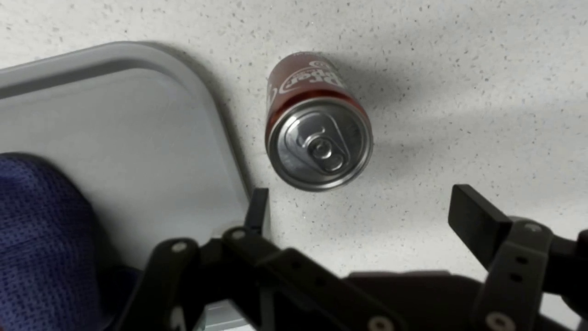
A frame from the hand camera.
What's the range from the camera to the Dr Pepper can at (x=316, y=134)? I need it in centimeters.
I'd say 15.9 cm.
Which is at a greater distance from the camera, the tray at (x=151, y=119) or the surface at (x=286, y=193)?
I think the surface at (x=286, y=193).
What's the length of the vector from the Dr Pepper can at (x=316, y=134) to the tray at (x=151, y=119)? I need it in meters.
0.162 m or so.
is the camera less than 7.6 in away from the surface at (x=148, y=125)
no
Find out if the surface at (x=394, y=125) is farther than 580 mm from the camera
no
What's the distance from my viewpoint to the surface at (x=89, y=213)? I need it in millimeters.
I'd say 292 mm.
